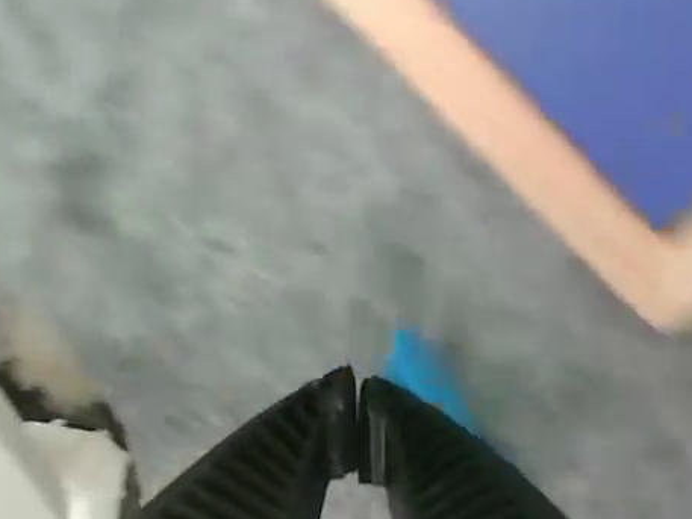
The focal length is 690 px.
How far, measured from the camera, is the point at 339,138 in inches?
4.19

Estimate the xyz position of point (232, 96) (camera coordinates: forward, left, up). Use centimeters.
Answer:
(11.0, 1.8, 2.6)

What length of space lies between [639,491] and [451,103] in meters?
0.076

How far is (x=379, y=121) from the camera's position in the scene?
102 mm

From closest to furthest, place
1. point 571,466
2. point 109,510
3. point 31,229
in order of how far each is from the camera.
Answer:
point 571,466, point 31,229, point 109,510

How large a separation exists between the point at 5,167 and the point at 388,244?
0.251 ft

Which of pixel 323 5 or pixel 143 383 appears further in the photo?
pixel 143 383

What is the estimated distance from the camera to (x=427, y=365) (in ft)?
0.398

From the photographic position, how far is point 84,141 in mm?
126

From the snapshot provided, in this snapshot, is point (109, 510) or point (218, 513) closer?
point (218, 513)

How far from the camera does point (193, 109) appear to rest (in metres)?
0.114

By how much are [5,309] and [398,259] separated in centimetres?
9.5

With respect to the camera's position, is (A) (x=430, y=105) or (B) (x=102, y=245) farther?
(B) (x=102, y=245)

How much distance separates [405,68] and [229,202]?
1.61 inches

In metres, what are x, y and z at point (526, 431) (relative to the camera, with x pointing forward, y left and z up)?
(0.121, -0.032, -0.031)

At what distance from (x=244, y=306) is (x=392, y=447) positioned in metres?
0.040

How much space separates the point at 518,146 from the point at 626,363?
1.59 inches

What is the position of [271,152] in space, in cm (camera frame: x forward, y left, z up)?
(11.2, 1.2, 1.7)

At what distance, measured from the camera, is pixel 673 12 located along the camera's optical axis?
0.268 feet

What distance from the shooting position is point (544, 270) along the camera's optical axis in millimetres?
104

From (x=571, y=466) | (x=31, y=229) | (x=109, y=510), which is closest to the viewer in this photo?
(x=571, y=466)

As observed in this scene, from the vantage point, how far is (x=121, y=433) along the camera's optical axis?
0.539 feet

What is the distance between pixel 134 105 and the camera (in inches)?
4.64
